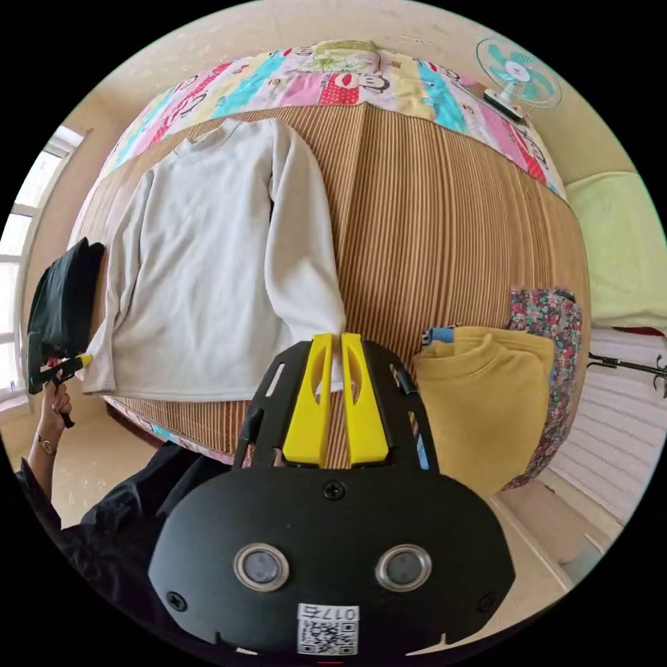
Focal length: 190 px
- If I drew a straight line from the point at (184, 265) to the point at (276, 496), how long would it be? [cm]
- Approximately 32.0 centimetres.
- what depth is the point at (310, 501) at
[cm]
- The depth is 4.2 centimetres.
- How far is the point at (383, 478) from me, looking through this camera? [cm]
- Somewhere near 4.7 centimetres.
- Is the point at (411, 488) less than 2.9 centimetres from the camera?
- No.
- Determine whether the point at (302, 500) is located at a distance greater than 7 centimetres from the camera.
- No.
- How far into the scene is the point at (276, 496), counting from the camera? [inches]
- The depth is 1.7 inches.
